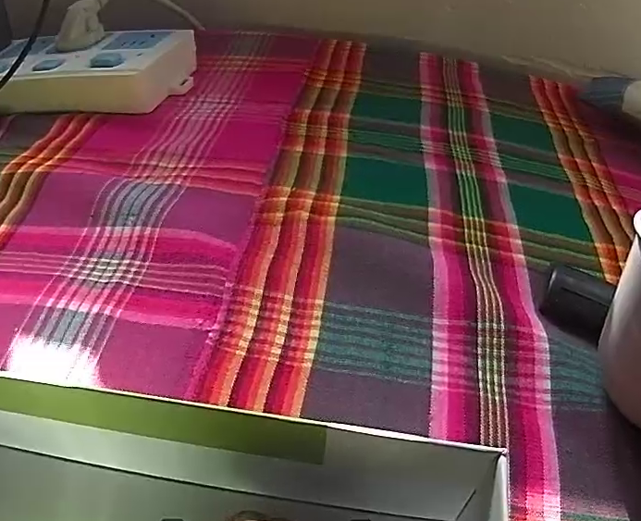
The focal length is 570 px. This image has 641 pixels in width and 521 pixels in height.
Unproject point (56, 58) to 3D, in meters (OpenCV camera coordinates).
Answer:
(-0.151, -0.129, 0.303)

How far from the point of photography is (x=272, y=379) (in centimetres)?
16.2

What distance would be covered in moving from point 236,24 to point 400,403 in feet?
1.123

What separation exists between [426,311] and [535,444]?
5.7cm

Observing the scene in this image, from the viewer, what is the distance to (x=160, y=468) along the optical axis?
0.129 metres

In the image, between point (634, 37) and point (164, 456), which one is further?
point (634, 37)

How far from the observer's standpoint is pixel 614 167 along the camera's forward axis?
287 mm

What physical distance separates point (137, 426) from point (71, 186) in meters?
0.149

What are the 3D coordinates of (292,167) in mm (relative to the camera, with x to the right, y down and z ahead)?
(-12, -42, 254)

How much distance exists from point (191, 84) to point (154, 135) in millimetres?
63

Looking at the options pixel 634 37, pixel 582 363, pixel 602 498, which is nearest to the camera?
pixel 602 498

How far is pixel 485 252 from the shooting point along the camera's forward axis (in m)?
0.216

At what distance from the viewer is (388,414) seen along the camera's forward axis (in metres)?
0.155

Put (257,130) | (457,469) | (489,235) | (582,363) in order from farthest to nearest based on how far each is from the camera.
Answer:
1. (257,130)
2. (489,235)
3. (582,363)
4. (457,469)

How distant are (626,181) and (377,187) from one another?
0.145 metres

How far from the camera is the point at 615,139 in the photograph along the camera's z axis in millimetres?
314

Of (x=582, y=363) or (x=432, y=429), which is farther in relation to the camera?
(x=582, y=363)

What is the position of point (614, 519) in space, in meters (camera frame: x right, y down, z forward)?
(0.085, 0.066, 0.132)

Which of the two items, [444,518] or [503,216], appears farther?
[503,216]

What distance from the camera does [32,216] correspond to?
219 mm

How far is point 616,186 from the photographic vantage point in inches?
10.67

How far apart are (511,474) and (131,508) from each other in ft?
0.335

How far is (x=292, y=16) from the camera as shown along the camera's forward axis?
39.7 centimetres
